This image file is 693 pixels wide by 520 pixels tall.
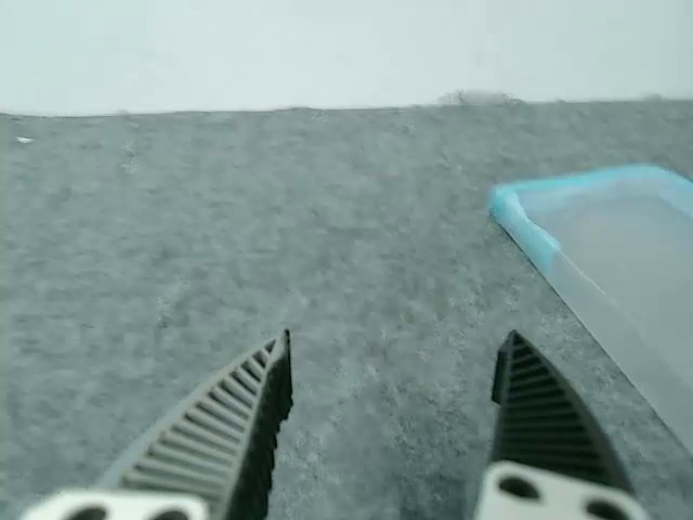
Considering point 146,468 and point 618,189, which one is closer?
point 146,468

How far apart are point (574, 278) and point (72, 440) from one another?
25.9 cm

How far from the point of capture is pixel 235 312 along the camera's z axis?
0.862ft

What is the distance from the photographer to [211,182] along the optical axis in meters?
0.34

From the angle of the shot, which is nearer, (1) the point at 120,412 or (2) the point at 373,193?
(1) the point at 120,412

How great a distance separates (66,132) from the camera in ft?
1.28

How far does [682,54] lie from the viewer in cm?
37.8

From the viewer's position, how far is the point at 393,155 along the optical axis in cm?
35.5

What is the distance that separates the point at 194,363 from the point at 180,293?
48mm

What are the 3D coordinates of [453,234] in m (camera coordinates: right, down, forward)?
(0.066, -0.015, 0.297)

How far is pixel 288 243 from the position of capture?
11.71 inches

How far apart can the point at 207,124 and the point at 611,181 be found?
0.984ft

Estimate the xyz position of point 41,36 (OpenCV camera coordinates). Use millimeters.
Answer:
(-235, -174, 379)

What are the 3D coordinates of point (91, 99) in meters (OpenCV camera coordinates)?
(-0.213, -0.135, 0.414)

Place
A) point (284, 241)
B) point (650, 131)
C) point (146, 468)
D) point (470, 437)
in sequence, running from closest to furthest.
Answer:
1. point (146, 468)
2. point (470, 437)
3. point (284, 241)
4. point (650, 131)

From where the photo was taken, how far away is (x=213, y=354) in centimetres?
24.5

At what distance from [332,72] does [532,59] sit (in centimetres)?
15.7

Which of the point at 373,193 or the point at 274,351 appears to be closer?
the point at 274,351

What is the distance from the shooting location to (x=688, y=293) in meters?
0.27

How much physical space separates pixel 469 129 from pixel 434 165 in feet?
0.18

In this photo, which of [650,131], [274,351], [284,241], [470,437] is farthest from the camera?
[650,131]

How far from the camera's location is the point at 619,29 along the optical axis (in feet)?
1.21

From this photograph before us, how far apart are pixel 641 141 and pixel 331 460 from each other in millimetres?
319
